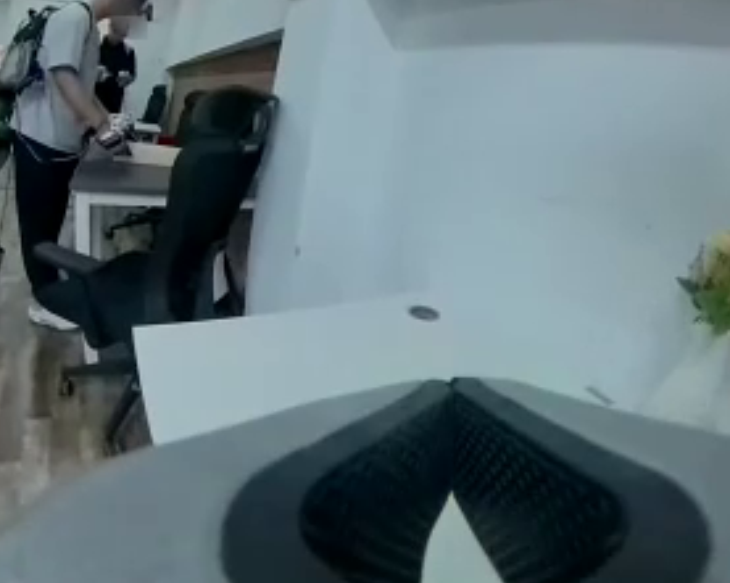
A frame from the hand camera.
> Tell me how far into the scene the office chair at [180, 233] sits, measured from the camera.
41.1 inches
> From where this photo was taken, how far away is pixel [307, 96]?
38.6 inches
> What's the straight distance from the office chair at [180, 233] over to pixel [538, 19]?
39.3 inches
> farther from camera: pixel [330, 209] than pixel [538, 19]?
Yep
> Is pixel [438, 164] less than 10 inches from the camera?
Nope
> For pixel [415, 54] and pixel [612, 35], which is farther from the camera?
Pixel [415, 54]
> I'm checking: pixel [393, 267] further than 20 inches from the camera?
Yep
